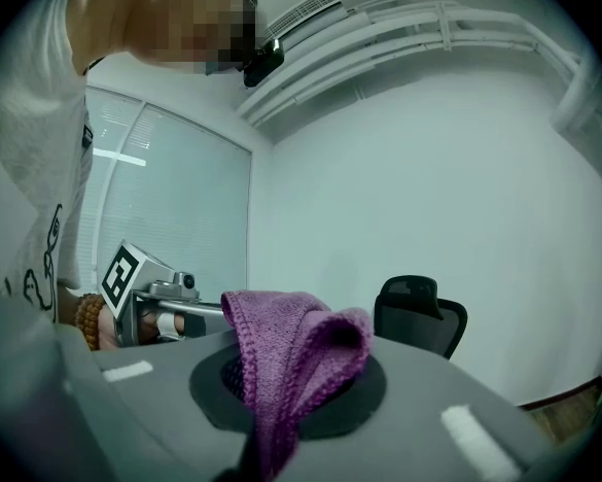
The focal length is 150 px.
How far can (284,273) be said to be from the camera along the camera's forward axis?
5.448 ft

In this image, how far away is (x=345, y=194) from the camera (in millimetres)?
1373

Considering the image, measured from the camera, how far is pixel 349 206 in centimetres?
134.2

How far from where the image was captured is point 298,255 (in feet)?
5.188

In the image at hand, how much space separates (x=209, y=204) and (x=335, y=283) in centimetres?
135.0

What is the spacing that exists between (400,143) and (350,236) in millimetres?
956

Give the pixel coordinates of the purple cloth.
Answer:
(303, 347)

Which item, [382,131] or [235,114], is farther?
[235,114]

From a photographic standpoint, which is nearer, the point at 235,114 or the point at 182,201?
the point at 182,201

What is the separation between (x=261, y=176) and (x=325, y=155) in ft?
2.647

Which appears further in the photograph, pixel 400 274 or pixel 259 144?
pixel 259 144

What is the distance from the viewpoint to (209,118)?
4.172 ft

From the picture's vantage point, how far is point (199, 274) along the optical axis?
3.697ft

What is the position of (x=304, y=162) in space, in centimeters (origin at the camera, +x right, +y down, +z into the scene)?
(3.8, -89.8, 166.8)

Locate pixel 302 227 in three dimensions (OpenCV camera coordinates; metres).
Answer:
(0.011, -0.144, 1.599)

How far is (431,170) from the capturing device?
3.182 ft

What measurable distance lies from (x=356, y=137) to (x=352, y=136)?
0.049m

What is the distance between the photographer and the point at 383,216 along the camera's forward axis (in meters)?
1.175
